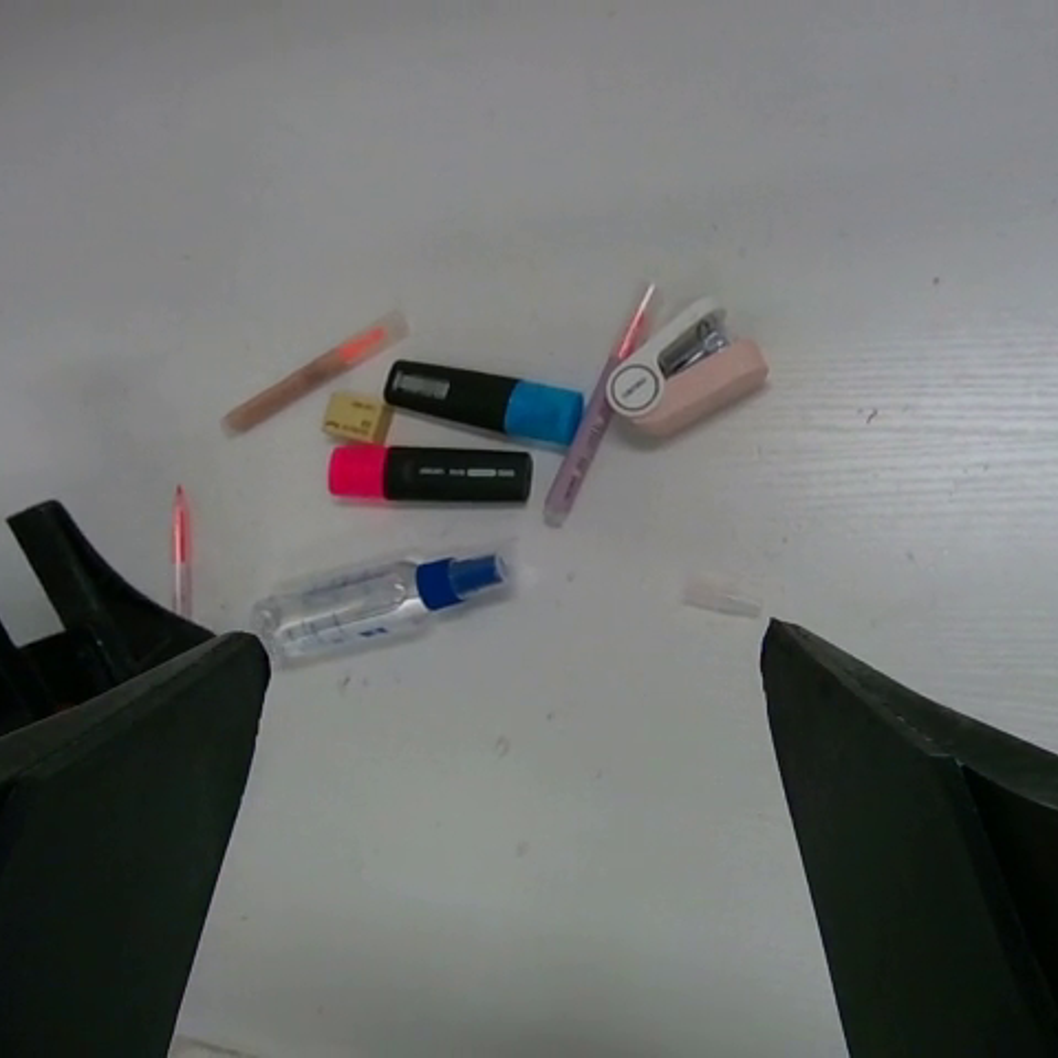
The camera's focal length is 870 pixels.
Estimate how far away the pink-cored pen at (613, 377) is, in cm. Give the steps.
Physical size ≈ 12.4 cm
Opposite edges: (550, 525), (654, 284)
Apparent size = √((654 - 550)² + (525 - 284)²) = 262 px
Distance from the camera = focal length · physical size / apparent size = 870 · 12.4 / 262 = 41.2 cm
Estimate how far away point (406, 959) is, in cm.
39.6
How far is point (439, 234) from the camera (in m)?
0.46
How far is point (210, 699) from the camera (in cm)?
12.5
